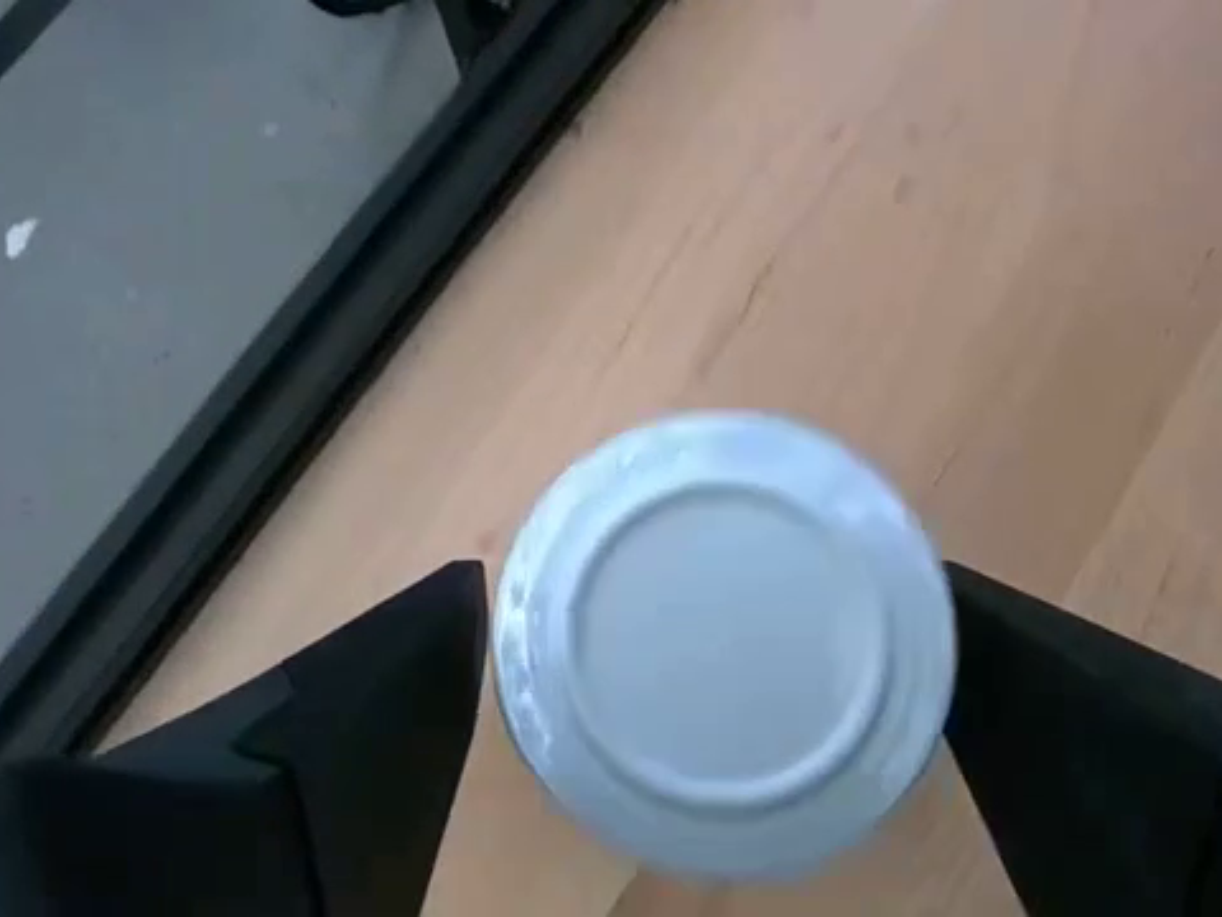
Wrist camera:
deeper of the white lid and the black frame rail: The black frame rail
the white lid width: 4.3 centimeters
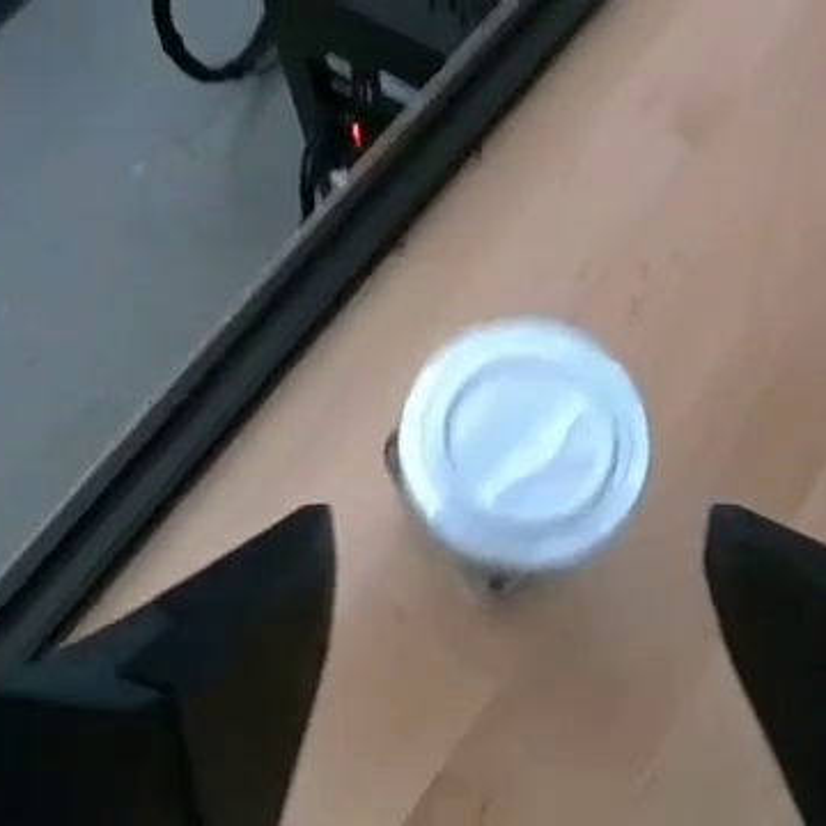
the white-lidded spice jar width: 4.4 centimeters
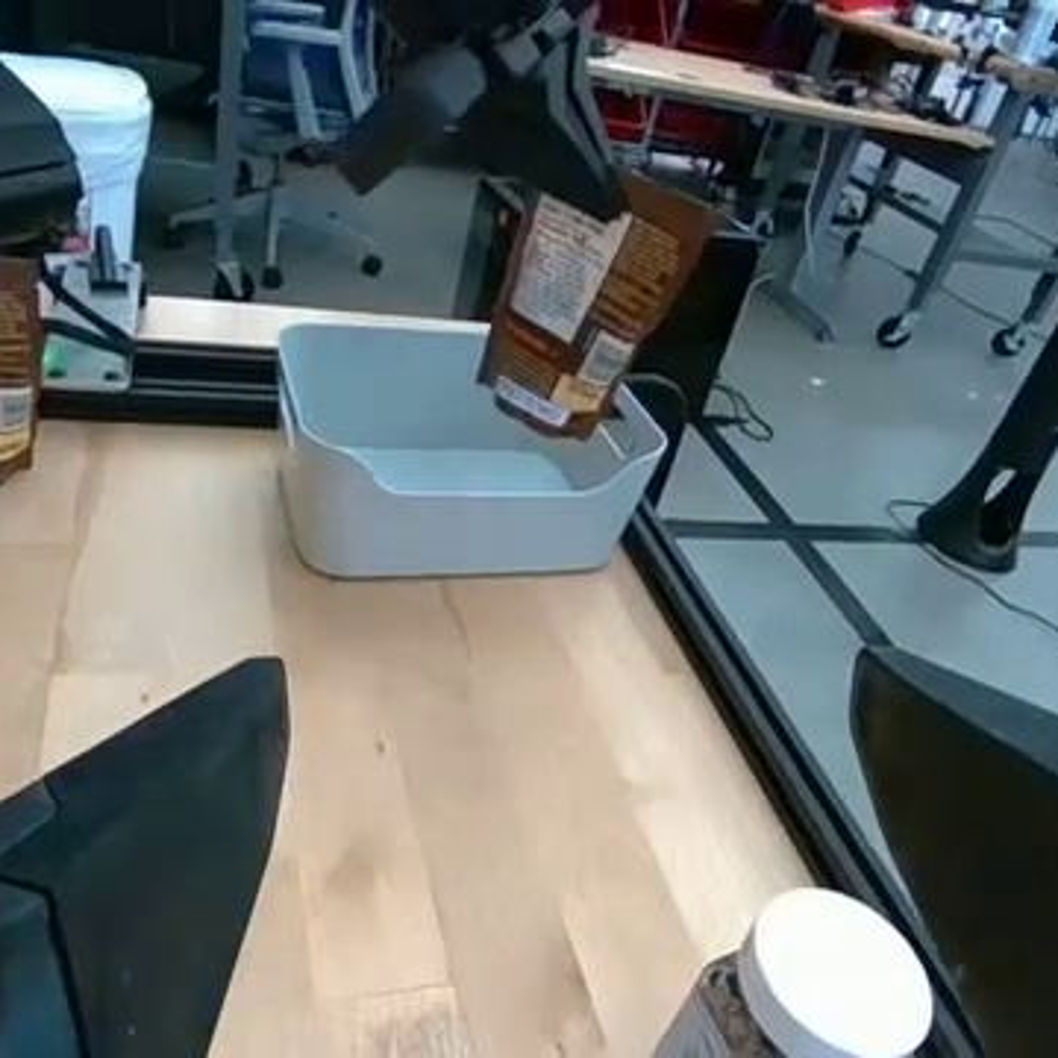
the brown packet width: 7.3 centimeters
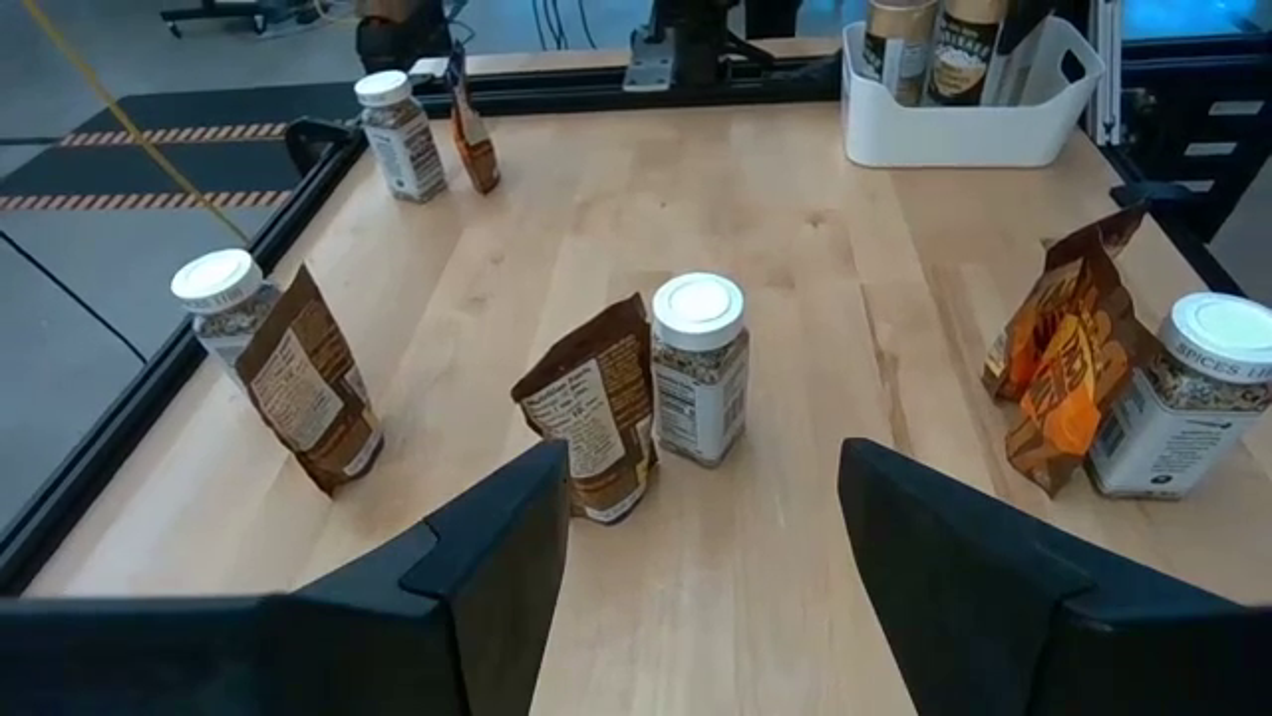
the white-lidded cylindrical jar width: 5.0 centimeters
